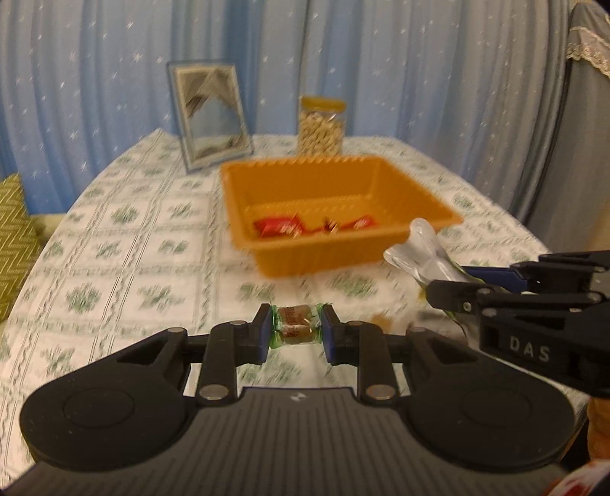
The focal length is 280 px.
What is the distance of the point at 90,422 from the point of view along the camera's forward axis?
39mm

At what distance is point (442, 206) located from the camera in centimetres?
32.9

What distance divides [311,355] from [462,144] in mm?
1006

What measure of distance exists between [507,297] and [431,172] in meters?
0.561

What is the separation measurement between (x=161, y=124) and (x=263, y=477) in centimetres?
88.4

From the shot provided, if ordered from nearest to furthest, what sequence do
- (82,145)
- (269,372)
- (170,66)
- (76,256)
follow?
(269,372)
(76,256)
(170,66)
(82,145)

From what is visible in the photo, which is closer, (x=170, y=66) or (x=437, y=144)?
(x=170, y=66)

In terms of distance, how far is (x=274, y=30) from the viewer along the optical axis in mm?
605

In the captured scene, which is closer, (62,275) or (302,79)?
(62,275)

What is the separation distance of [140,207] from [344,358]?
16.24 inches

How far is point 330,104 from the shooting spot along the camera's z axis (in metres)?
0.509

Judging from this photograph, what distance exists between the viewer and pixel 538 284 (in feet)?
0.417

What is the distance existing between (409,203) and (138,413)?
403 mm

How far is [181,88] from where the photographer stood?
433 mm

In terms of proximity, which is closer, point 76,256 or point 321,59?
point 76,256

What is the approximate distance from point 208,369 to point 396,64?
0.935 m

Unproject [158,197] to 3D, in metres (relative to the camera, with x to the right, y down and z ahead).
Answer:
(-0.228, -0.071, 0.424)

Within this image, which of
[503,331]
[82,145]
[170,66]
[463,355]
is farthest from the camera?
[82,145]

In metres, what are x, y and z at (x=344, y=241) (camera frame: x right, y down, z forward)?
(0.045, 0.000, 0.276)

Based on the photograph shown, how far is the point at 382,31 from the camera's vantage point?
0.664m

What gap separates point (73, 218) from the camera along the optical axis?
0.361 metres

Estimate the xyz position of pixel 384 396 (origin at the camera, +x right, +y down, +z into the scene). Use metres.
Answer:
(0.021, 0.037, 0.058)

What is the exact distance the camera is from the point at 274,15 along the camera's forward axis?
57.6 centimetres
